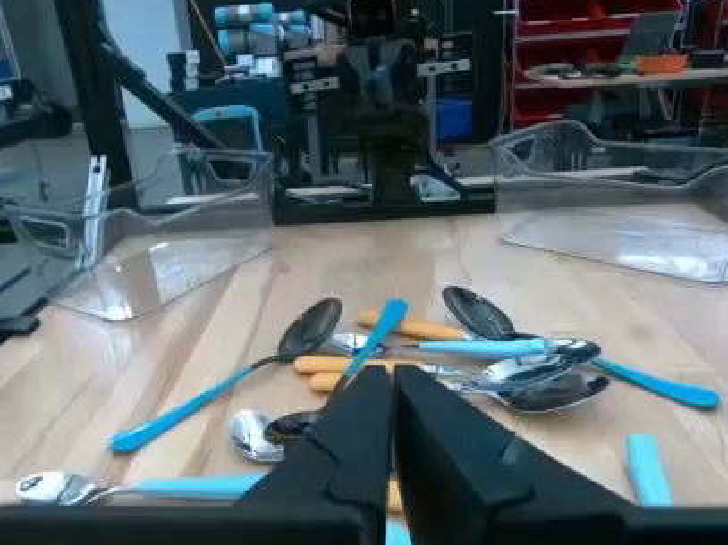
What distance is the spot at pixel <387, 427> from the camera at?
about 78 mm

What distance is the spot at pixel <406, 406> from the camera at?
about 88 mm

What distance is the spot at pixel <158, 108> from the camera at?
about 690 mm

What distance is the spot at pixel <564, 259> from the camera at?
about 591 mm

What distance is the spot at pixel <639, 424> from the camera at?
about 348 mm

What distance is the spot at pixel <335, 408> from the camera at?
about 83 mm

